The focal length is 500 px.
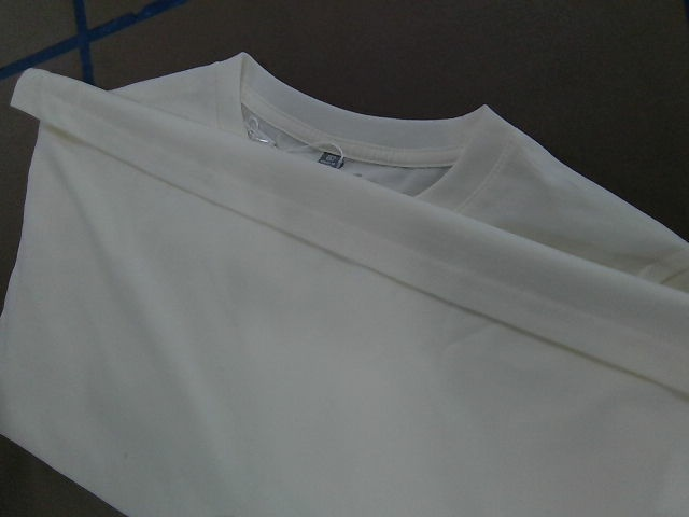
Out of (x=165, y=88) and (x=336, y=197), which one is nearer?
(x=336, y=197)

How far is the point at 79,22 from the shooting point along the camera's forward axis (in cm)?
38.4

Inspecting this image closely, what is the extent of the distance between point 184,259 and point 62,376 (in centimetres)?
14.5

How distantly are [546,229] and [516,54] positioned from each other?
0.334 ft

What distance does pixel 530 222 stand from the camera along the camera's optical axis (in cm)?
27.3

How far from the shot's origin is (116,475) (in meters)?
0.367

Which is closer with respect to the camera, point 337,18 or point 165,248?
point 337,18

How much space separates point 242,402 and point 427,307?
0.140 m

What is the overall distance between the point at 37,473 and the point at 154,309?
17.9cm

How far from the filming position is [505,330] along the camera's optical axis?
0.281 meters

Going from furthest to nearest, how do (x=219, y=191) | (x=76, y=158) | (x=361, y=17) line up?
(x=76, y=158), (x=219, y=191), (x=361, y=17)

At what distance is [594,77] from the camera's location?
268 millimetres

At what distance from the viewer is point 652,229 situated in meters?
0.252

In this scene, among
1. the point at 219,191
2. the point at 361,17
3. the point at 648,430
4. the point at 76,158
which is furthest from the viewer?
the point at 76,158

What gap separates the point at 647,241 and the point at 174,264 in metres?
0.292

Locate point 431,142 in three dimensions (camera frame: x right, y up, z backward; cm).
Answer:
(5.0, 6.7, -29.2)

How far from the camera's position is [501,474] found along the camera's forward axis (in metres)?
0.280

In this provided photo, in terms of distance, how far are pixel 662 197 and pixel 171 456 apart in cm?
34.6

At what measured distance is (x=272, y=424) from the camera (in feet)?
1.061

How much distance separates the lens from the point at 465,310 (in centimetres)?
28.8

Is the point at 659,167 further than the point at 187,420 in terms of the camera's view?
No

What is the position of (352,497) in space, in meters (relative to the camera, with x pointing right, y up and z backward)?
(0.004, -0.146, -0.303)

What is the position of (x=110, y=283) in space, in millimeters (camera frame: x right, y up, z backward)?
(-174, -20, -367)
